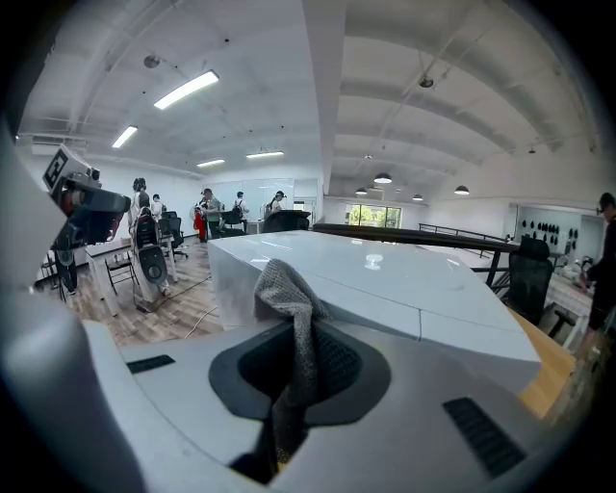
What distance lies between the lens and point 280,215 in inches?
30.89

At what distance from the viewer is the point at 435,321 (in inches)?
3.13

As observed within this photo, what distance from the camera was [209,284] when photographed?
2043 mm

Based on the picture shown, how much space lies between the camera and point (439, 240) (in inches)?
28.67

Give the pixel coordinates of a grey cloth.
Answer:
[304,332]

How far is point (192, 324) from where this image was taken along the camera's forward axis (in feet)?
3.90

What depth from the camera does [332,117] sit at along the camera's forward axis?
1281 millimetres
